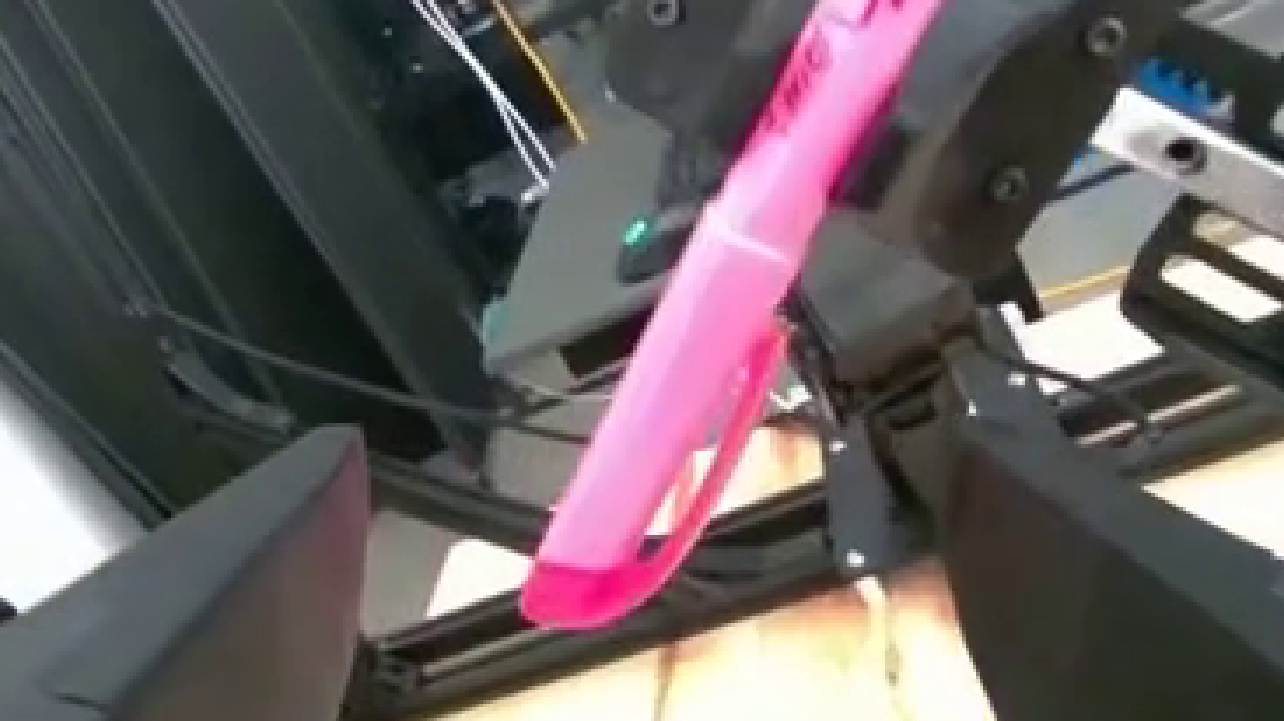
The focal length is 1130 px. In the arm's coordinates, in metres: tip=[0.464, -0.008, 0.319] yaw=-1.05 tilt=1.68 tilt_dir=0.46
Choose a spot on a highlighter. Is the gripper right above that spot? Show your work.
Highlighter: at (816, 131)
Going straight down, the gripper lands: below the image
Offset right in the image ≈ 0.029 m
Offset up in the image ≈ 0.008 m
Image right, in the arm's axes = (cos(yaw), sin(yaw)) = (cos(-1.05), sin(-1.05)) = (0.498, -0.867)
Image up, in the arm's axes = (-sin(yaw), cos(yaw)) = (0.867, 0.498)
Move = offset right × image right + offset up × image up = 0.029 × (0.498, -0.867) + 0.008 × (0.867, 0.498) = (0.021, -0.021) m
New position = tip + move = (0.464, -0.008) + (0.021, -0.021) = (0.485, -0.029) m
Length of the move = √(0.021² + (-0.021)²) = 0.030 m
Lined up (within 0.02 m)? 0.030 ≥ 0.02, so no
